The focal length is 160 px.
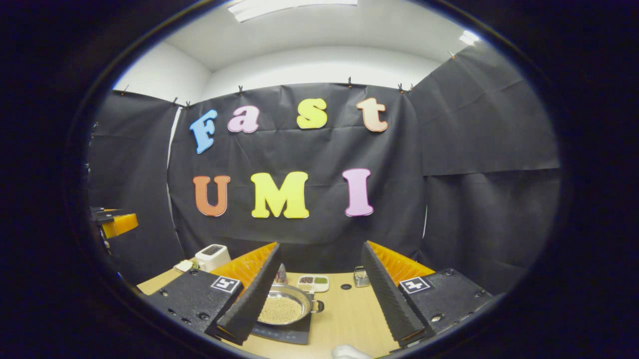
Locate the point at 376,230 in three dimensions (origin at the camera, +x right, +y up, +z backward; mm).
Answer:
(328, -316, -879)

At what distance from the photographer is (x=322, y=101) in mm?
999

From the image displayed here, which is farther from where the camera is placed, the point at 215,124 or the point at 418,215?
the point at 215,124

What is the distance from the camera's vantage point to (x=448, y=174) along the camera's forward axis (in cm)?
60.1

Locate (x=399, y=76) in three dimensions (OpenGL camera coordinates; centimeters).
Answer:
(72.7, 112.0, -102.4)

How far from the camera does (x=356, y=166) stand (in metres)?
0.923

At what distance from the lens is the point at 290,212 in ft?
3.018

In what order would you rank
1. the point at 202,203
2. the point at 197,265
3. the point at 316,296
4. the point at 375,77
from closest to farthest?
the point at 316,296
the point at 197,265
the point at 202,203
the point at 375,77

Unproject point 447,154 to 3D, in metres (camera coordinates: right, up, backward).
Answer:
(0.632, 0.162, -0.607)

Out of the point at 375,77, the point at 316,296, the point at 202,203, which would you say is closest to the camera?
the point at 316,296

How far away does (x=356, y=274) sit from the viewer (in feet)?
2.105

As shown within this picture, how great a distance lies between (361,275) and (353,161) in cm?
70.8

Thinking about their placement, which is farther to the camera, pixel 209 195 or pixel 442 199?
pixel 209 195

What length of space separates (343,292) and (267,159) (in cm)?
94.0

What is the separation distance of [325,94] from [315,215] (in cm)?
94.3

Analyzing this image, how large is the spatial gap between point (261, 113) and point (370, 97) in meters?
0.793

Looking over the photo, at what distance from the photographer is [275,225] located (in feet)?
2.996

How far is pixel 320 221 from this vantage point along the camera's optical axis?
90.7 cm

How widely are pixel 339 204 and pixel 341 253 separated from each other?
348mm

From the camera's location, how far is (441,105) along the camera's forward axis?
603mm

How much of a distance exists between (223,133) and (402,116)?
1.267 metres

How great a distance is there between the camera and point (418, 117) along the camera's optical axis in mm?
844
